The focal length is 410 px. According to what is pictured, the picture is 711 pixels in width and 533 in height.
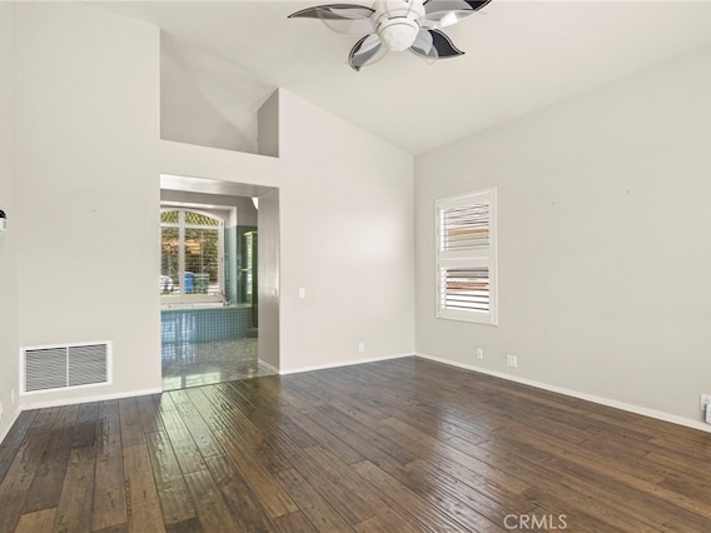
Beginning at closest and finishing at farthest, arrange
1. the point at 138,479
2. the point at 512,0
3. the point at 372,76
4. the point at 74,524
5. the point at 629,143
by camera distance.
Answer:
the point at 74,524
the point at 138,479
the point at 512,0
the point at 629,143
the point at 372,76

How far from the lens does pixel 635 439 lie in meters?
3.02

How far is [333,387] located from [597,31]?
3947mm

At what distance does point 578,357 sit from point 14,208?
539 cm

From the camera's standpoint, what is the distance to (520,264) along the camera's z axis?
4.53m

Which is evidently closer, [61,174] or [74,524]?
[74,524]

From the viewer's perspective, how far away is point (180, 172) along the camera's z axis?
4.36m

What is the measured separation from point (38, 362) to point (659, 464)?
4.96 metres

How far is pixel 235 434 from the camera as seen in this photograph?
3109 mm

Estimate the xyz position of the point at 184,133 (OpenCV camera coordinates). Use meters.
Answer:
(-2.42, -1.89, 5.73)

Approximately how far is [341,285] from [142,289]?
7.74ft

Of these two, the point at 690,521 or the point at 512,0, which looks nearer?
the point at 690,521

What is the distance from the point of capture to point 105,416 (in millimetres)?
3526

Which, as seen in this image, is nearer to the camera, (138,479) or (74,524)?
(74,524)

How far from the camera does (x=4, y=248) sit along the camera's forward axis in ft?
10.6

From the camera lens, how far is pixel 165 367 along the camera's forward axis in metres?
5.33

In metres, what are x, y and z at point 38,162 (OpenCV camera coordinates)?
(-2.92, -0.96, 3.71)

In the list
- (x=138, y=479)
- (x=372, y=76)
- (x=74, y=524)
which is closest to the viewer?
(x=74, y=524)

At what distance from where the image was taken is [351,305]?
549cm

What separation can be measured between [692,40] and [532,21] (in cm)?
121

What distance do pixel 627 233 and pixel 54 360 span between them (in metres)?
5.32

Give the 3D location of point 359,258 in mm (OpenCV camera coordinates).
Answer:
(56, -111, 5580)

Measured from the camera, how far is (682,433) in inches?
123
